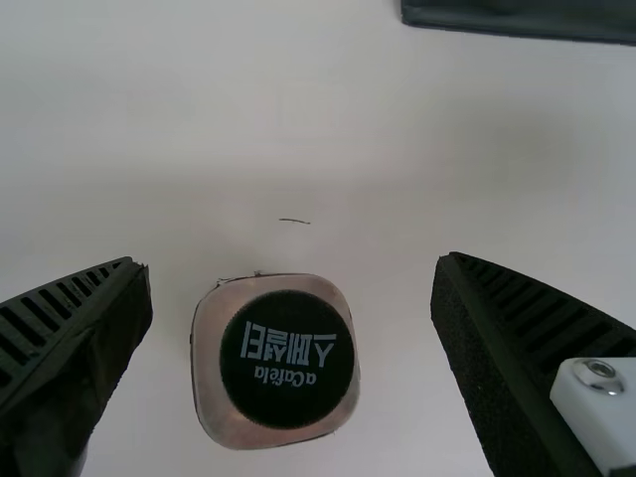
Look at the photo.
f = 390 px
Depth check: which is nearer the camera, the round black lid at pixel (x=289, y=360) or pixel (x=567, y=258)?
Answer:
The round black lid at pixel (x=289, y=360) is nearer.
Compare the depth of pixel (x=347, y=101) and pixel (x=274, y=305). Which is farther?
Answer:
Pixel (x=347, y=101) sits farther back.
Does the gap between the lens and the squarish copper-toned coffee bottle at pixel (x=208, y=362) exceed 5.9 centimeters?
Answer:
Yes.
For this image, determine the depth of pixel (x=498, y=160).
Answer:
Looks like 35.0 centimeters.
Quick one: depth of pixel (x=287, y=398)?
Answer:
About 10.4 centimeters from the camera.
